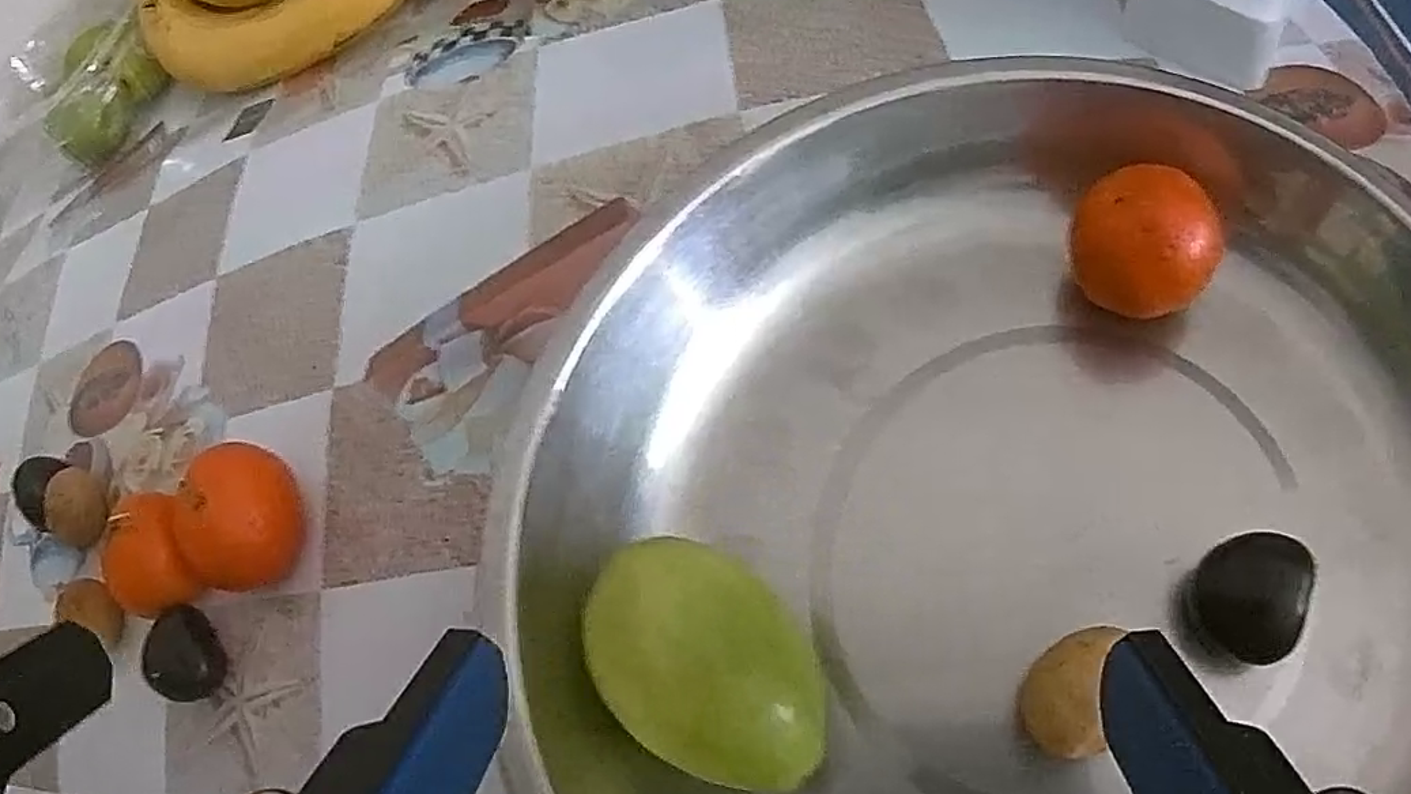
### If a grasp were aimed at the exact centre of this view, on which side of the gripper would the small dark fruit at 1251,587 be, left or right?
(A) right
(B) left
(A)

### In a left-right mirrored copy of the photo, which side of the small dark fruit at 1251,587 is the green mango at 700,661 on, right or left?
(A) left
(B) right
(B)

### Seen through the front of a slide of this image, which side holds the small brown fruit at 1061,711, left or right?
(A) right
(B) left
(A)

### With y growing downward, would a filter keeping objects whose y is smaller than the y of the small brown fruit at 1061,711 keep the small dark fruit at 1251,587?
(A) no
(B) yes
(B)

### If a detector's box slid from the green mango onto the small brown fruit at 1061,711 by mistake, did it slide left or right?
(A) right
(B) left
(A)

